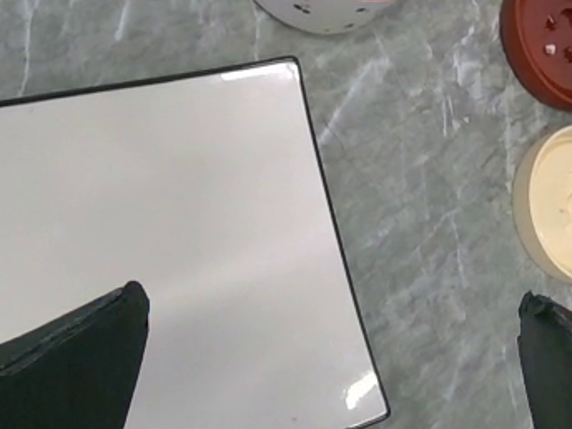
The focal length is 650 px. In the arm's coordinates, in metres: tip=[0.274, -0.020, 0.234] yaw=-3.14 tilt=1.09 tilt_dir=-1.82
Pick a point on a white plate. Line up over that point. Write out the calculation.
White plate: pixel (20, 208)
Where the gripper would land: (175, 315)
Offset right in the picture ≈ -0.075 m
Offset up in the picture ≈ 0.049 m
Picture right, in the arm's axes = (cos(yaw), sin(yaw)) = (cos(-3.14), sin(-3.14)) = (-1.000, -0.002)
Picture up, in the arm's axes = (-sin(yaw), cos(yaw)) = (0.002, -1.000)
Move = offset right · picture right + offset up · picture up = -0.075 · (-1.000, -0.002) + 0.049 · (0.002, -1.000) = (0.075, -0.049) m
Target = tip + move = (0.274, -0.020) + (0.075, -0.049) = (0.349, -0.069) m
Length of the move = √(0.075² + (-0.049)²) = 0.090 m
Lined up to begin with (within 0.02 m)? 0.090 ≥ 0.02, so no
